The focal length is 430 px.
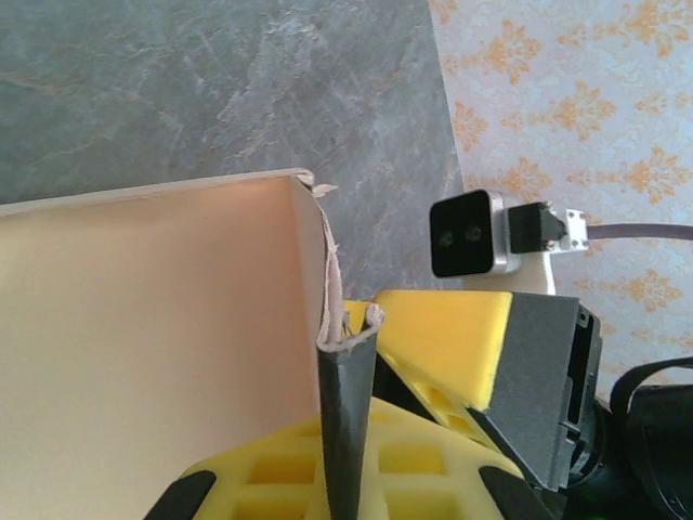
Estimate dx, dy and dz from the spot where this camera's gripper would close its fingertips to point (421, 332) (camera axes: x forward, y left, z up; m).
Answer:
(0.026, -0.021, 0.015)

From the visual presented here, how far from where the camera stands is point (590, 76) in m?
0.391

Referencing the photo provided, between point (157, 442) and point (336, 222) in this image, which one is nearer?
point (157, 442)

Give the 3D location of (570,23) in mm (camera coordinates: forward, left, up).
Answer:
(377, -205, 212)

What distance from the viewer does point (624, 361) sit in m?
0.546

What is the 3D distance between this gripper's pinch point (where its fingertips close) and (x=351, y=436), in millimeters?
41

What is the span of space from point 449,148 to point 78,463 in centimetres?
37.3

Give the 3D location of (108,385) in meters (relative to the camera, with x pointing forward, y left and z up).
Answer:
(0.175, 0.096, -0.051)

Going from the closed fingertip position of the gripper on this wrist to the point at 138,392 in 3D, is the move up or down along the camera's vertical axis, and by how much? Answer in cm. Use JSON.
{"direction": "down", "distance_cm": 2.2}

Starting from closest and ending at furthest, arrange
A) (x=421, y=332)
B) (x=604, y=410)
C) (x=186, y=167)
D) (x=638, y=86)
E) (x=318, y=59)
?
(x=421, y=332) → (x=604, y=410) → (x=186, y=167) → (x=318, y=59) → (x=638, y=86)

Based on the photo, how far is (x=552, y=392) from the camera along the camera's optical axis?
12.5cm

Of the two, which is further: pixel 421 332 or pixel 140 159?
pixel 140 159

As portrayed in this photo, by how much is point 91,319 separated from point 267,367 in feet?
0.298

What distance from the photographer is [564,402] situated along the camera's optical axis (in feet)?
0.429

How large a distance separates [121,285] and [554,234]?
0.626 ft

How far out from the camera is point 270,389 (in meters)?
0.228

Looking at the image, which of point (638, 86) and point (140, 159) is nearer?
point (140, 159)

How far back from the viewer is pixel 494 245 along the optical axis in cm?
18.7

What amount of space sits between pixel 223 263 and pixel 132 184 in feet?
0.185

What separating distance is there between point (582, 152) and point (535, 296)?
381mm

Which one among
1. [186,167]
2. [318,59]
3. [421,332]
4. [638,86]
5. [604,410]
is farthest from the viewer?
[638,86]

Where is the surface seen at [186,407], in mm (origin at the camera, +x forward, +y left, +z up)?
(197, 72, -68)

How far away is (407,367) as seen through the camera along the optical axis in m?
0.118

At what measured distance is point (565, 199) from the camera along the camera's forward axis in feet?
1.545

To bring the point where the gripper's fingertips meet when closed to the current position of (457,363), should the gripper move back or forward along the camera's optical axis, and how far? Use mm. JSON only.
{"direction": "forward", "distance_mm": 20}

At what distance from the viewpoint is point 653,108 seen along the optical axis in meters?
0.378

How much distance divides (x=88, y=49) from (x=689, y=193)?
489 millimetres
